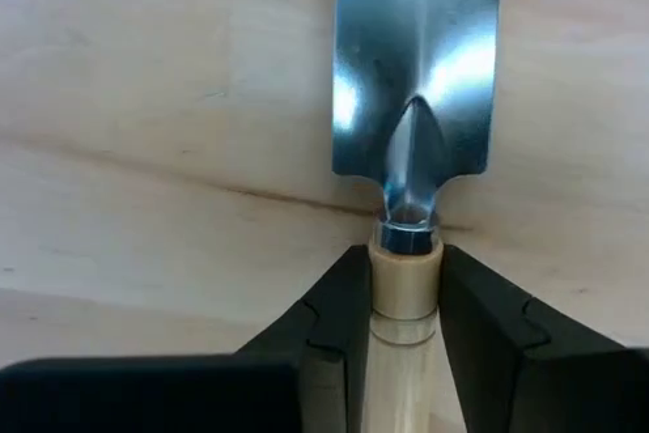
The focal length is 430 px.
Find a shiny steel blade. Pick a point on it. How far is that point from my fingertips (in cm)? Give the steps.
Where the fingertips would meet: at (411, 266), depth ~ 10.9 cm
Shiny steel blade: at (415, 7), depth ~ 8.1 cm
Ahead = object depth - fingertip depth = 8.1 - 10.9 = -2.8 cm
Right of the fingertips ~ -0.2 cm
Down from the fingertips ~ -5.4 cm
Straight-line distance = sqrt(ahead**2 + right**2 + down**2) = sqrt((-2.8)**2 + (-0.2)**2 + (-5.4)**2) = 6.1 cm
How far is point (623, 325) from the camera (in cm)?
11.0
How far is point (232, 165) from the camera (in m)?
0.090
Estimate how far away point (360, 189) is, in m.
0.093
